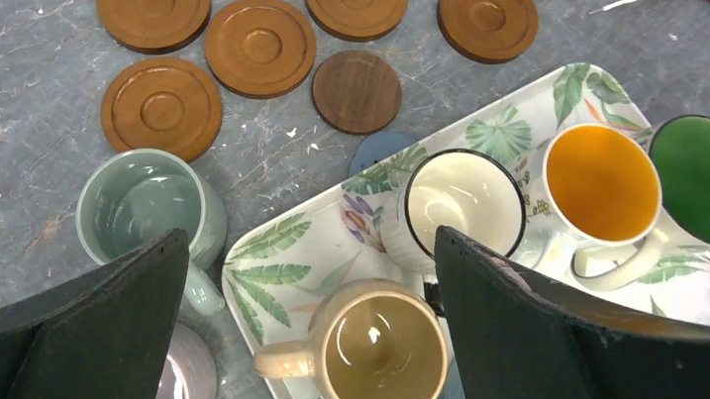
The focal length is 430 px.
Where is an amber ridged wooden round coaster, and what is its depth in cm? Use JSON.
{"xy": [160, 105], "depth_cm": 40.2}
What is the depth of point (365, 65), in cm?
43.0
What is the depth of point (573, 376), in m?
0.069
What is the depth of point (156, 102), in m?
0.402
